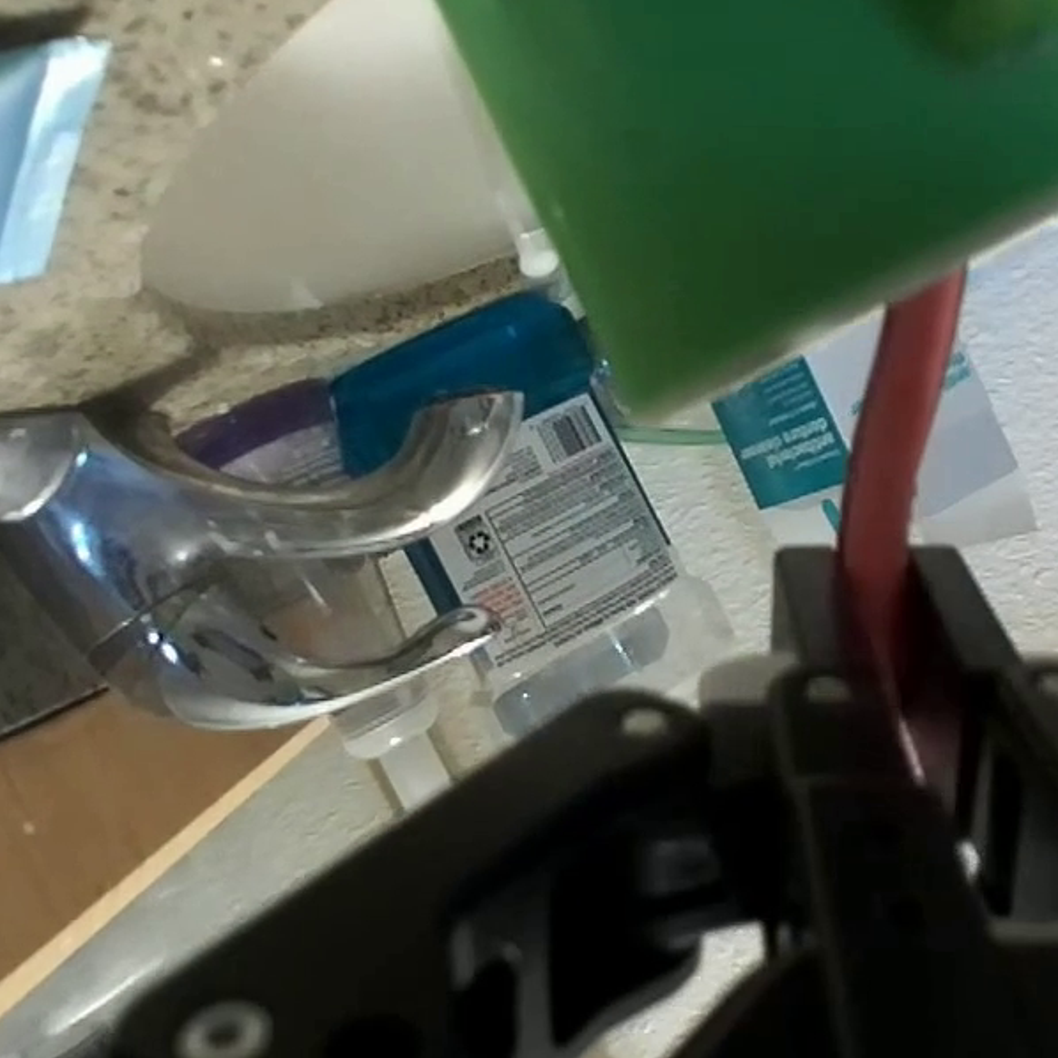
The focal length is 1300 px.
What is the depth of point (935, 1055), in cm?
7.3
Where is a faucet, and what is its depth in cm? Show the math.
Position in the image: (124, 528)
Endpoints: (185, 454), (192, 722)
Size in the image = sqrt((192 - 185)^2 + (722 - 454)^2) = 268 px
Physical size ≈ 8.3 cm
Depth = focal length * physical size / size in the image = 1300 * 8.3 / 268 = 40.3 cm
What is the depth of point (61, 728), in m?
0.42
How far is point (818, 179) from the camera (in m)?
0.10
